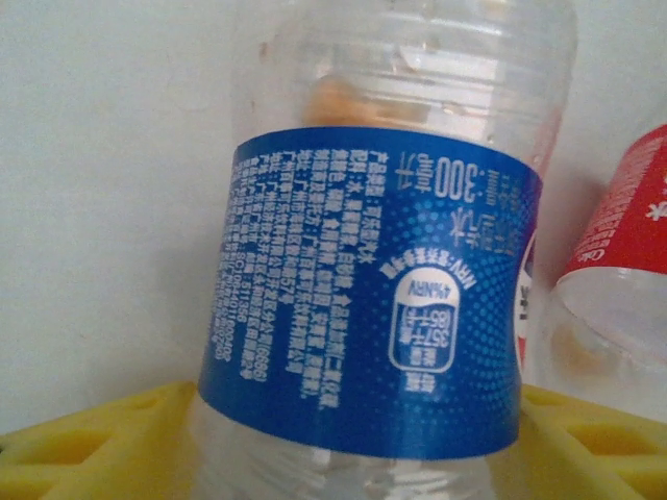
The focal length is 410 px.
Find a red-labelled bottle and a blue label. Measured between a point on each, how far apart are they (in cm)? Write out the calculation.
Red-labelled bottle: pixel (625, 219), depth ≈ 10.5 cm
Blue label: pixel (375, 314), depth ≈ 6.0 cm
Difference across the image ≈ 7.2 cm
Depth difference = 10.5 − 6.0 = 4.5 cm
Distance = √(difference across the image² + depth difference²) = √(7.2² + 4.5²) = 8.5 cm
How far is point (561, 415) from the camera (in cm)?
7.2
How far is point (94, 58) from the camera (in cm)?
9.7
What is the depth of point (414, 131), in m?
0.063
